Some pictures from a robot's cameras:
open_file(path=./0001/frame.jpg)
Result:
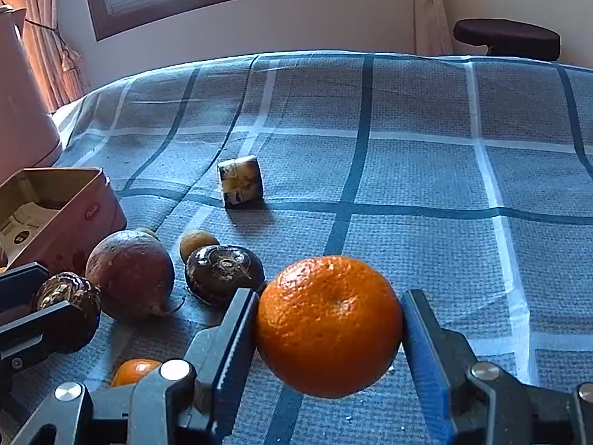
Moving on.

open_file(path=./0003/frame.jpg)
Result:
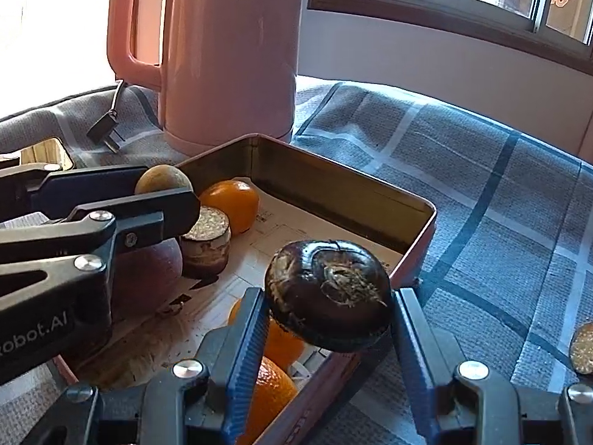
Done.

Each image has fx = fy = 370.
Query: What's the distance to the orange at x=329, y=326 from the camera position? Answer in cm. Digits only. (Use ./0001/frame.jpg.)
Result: 9.8
